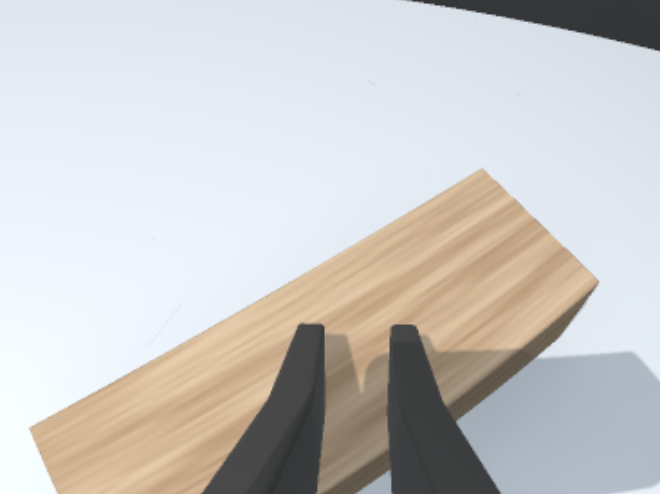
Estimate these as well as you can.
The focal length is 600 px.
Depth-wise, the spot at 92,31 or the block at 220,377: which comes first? the block at 220,377
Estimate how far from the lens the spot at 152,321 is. about 0.165 meters
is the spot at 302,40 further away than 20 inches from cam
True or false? false
